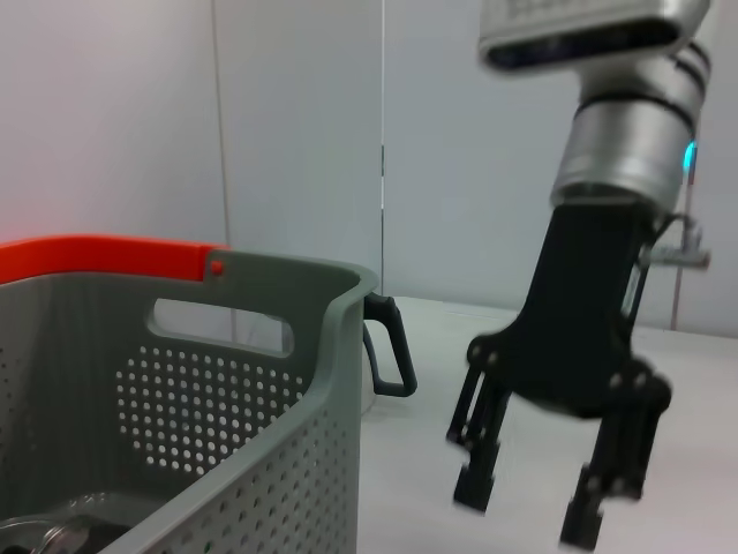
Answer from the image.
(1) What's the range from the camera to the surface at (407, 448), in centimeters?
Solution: around 57.1 cm
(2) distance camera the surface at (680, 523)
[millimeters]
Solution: around 474 mm
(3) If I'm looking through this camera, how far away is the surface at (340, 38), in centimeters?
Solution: around 80.9 cm
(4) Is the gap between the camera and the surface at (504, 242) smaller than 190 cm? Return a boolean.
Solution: true
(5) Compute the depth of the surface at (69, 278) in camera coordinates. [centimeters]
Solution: around 46.7 cm
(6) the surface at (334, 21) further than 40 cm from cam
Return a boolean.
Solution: true
